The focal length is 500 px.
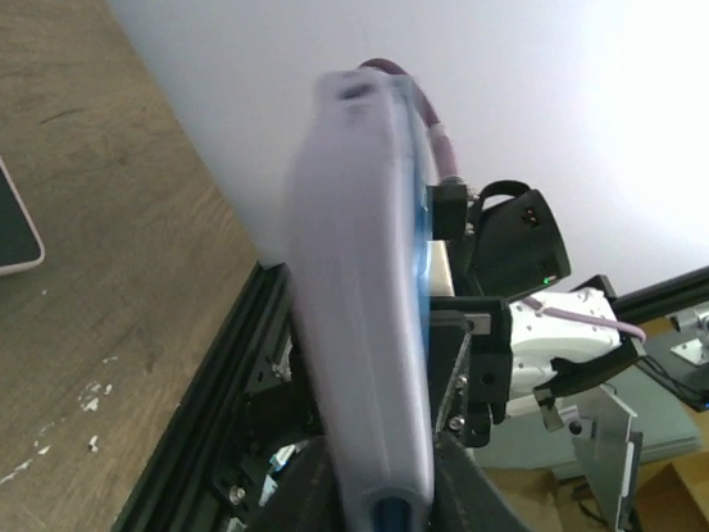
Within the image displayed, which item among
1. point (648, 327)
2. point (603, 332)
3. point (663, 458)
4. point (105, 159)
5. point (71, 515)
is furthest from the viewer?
point (663, 458)

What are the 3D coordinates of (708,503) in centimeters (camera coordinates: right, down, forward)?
(248.2, 166.3, 331.8)

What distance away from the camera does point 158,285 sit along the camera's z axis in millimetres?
485

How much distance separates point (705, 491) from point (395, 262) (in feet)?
14.66

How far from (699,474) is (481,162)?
3.94m

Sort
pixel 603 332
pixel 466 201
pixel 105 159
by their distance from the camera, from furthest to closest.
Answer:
pixel 105 159
pixel 603 332
pixel 466 201

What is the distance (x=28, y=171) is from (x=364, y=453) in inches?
16.58

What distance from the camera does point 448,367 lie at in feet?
0.61

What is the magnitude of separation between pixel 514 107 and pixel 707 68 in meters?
0.25

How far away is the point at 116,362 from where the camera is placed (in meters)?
0.40

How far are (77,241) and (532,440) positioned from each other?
11.401ft

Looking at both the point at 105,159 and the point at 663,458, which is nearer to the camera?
the point at 105,159

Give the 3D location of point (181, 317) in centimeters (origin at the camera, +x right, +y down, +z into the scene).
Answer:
(-16.9, 5.1, 50.0)

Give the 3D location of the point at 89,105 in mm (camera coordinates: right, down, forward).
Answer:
(-254, -154, 495)

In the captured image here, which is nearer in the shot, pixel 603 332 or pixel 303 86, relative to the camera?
pixel 603 332

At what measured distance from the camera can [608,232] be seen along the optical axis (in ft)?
2.44

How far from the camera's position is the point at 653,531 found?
3.40 metres

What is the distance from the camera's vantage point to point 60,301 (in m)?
0.37

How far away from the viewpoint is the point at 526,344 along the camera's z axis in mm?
403

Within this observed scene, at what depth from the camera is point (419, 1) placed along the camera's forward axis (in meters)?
0.63

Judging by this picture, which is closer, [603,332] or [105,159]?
[603,332]

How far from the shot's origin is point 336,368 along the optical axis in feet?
0.22

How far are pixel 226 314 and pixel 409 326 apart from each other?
53.9 centimetres
